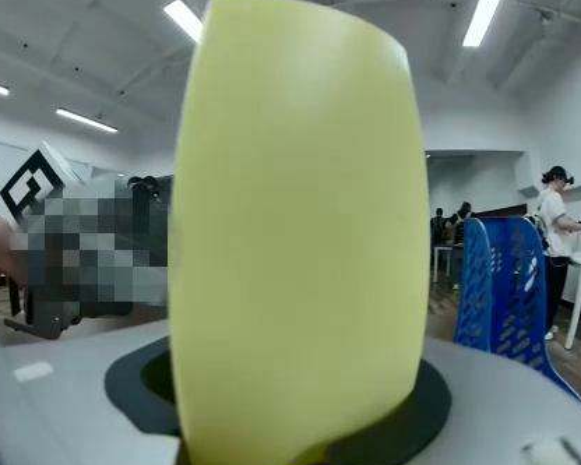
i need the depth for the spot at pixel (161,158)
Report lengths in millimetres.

4027 mm

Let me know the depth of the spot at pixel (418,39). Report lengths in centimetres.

178.8 cm

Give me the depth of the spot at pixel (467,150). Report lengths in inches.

90.6 in

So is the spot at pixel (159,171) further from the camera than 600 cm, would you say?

nope

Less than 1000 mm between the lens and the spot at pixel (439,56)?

nope

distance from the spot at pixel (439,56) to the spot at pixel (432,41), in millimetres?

349 mm

